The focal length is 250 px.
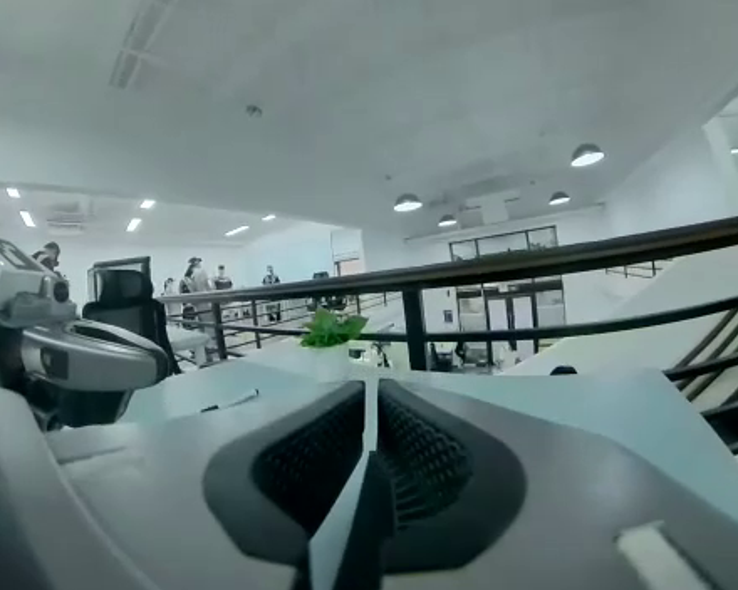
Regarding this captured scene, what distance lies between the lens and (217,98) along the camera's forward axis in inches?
95.68

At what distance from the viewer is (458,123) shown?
3669 mm

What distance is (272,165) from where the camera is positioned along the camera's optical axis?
3.60 metres

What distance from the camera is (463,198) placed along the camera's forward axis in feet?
20.53

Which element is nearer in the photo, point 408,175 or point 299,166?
point 299,166

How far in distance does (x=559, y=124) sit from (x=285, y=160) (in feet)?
16.79

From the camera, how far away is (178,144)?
2.47m

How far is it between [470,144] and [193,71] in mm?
4813

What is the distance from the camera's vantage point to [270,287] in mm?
1198

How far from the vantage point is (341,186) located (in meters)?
4.81

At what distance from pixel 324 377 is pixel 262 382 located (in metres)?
0.18

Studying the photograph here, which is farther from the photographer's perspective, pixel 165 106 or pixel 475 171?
pixel 475 171

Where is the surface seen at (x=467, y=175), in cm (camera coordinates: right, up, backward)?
(245.1, 291.8, -559.7)

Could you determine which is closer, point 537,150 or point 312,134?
point 312,134

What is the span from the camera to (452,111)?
3.37m

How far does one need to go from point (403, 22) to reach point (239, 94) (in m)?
2.23

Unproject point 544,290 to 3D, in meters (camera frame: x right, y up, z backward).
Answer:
(5.020, -0.006, -6.489)

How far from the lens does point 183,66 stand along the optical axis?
5.799ft

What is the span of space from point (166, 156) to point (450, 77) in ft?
13.03

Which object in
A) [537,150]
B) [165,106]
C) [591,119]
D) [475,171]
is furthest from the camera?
[475,171]

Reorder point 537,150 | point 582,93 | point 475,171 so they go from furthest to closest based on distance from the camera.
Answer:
1. point 475,171
2. point 537,150
3. point 582,93

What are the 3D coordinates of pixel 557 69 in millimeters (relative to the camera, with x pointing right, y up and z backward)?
(2717, 3077, -2224)

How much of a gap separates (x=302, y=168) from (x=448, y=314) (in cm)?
570.1
